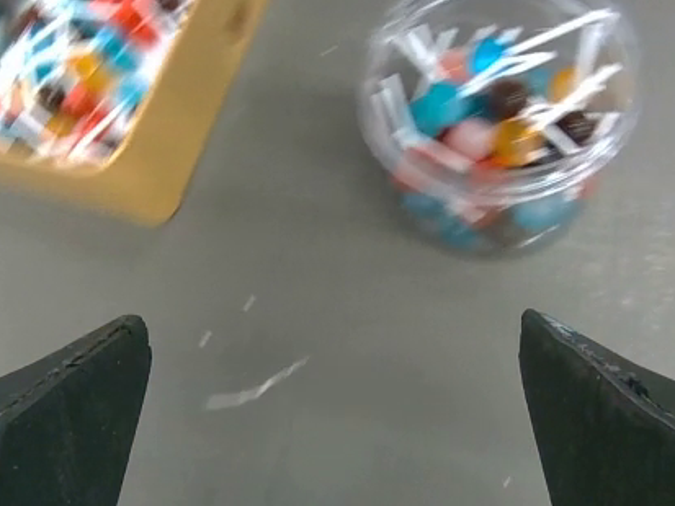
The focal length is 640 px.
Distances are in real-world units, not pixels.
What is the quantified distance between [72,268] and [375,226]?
125 millimetres

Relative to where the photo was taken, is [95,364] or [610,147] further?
[610,147]

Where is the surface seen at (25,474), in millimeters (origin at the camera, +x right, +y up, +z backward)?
(-45, -32, -91)

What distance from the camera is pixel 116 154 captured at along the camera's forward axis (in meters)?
0.215

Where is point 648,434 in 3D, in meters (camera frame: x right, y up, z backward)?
(0.043, -0.025, -0.089)

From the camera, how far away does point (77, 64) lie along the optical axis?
0.922 feet

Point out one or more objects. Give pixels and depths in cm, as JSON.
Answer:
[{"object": "candies", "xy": [491, 126], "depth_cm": 20.4}, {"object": "gold tin", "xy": [205, 85], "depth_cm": 25.8}]

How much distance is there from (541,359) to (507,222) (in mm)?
91

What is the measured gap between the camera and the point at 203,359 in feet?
0.783

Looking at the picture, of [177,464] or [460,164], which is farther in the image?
[177,464]

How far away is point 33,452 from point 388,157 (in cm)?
14.5

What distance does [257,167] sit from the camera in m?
0.264

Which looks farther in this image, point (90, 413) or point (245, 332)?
point (245, 332)

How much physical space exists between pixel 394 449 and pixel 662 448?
14.1 centimetres

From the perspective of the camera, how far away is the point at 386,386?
22.5cm

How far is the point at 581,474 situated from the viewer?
113mm

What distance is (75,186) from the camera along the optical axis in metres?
0.239

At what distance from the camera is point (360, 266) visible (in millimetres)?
242
